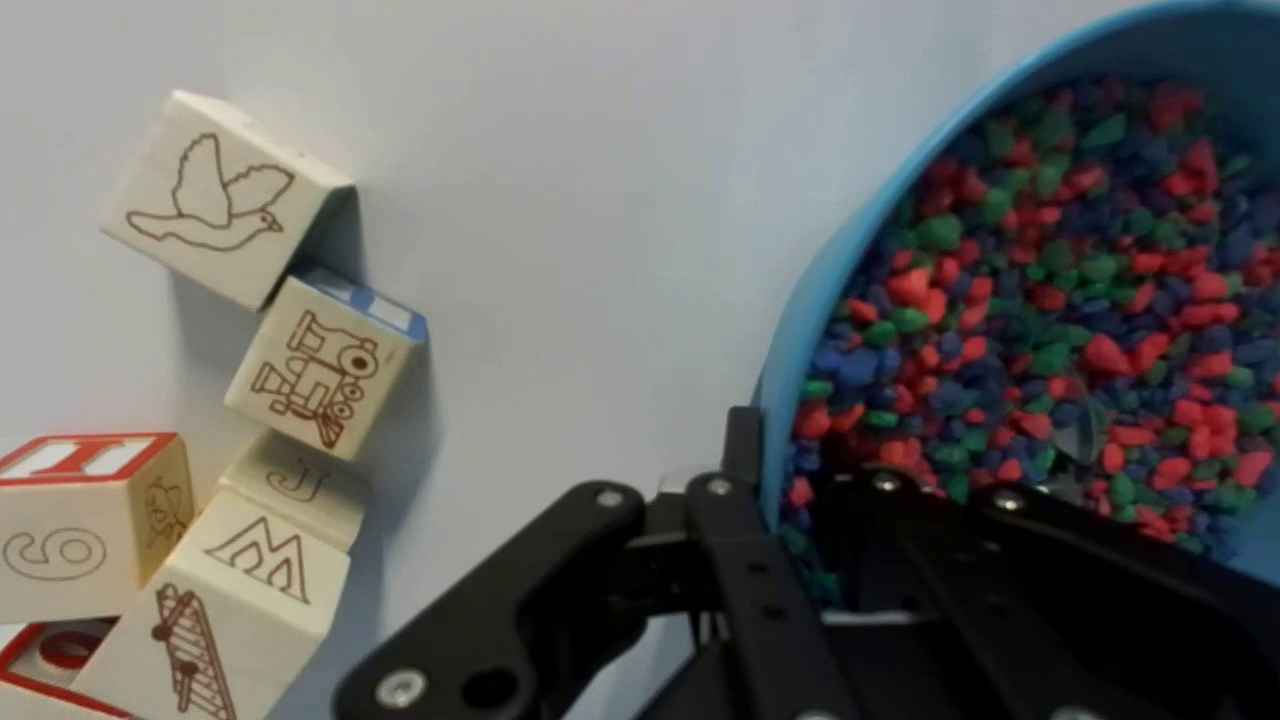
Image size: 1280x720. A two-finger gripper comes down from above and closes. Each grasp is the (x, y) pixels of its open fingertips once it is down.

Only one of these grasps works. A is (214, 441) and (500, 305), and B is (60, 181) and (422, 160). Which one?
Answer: B

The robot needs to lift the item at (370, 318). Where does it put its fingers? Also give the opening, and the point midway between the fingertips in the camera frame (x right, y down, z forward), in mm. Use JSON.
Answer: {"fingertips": [[115, 152], [452, 376]], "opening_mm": 82, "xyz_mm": [-78, -20, 164]}

